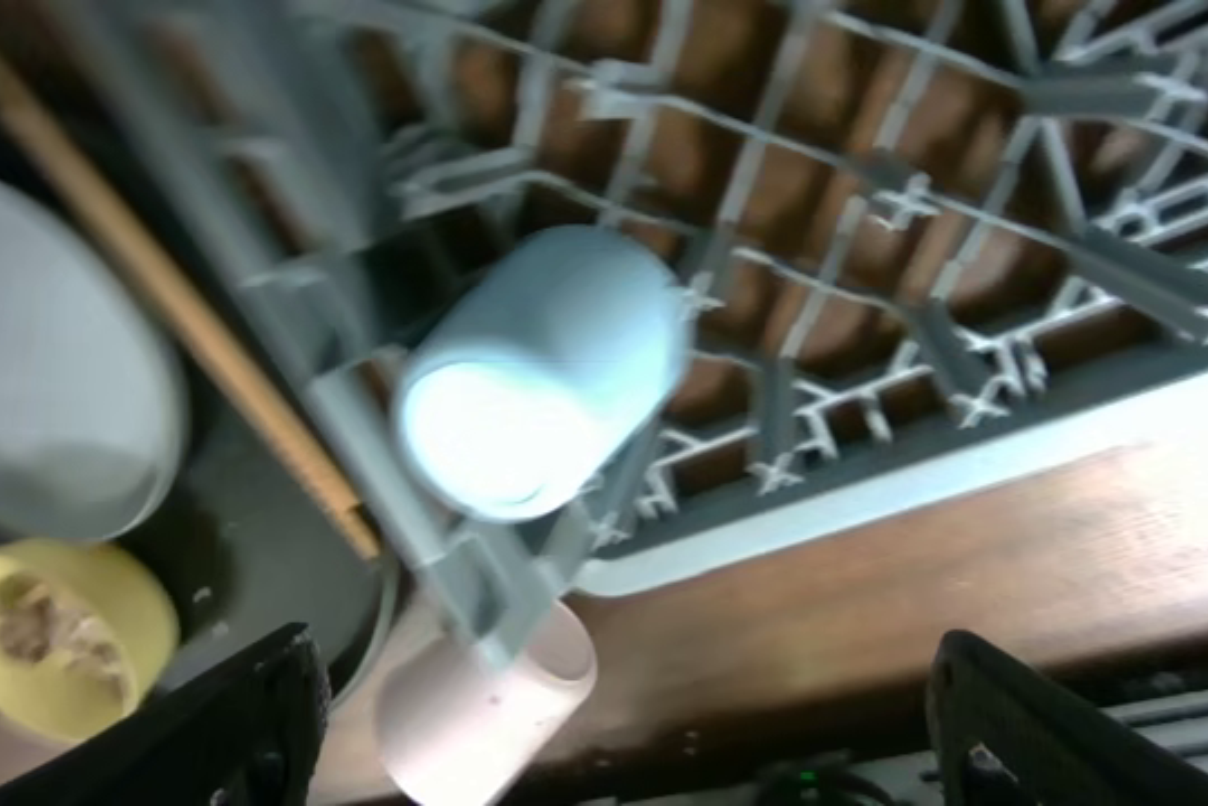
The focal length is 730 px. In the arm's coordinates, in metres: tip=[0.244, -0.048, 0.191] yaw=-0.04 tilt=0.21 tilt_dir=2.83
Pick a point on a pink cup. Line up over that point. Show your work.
Pink cup: pixel (470, 717)
Spot straight below the gripper: (724, 311)
Gap right in the picture ≈ -0.092 m
Gap up in the picture ≈ -0.168 m
Picture right, in the arm's axes = (cos(yaw), sin(yaw)) = (cos(-0.04), sin(-0.04)) = (0.999, -0.040)
Picture up, in the arm's axes = (-sin(yaw), cos(yaw)) = (0.040, 0.999)
Move = gap right · picture right + gap up · picture up = -0.092 · (0.999, -0.040) + (-0.168) · (0.040, 0.999) = (-0.099, -0.164) m
New position = tip + move = (0.244, -0.048) + (-0.099, -0.164) = (0.145, -0.212) m
Length of the move = √((-0.099)² + (-0.164)²) = 0.192 m
Lined up before moving (within 0.02 m)? 0.192 ≥ 0.02, so no
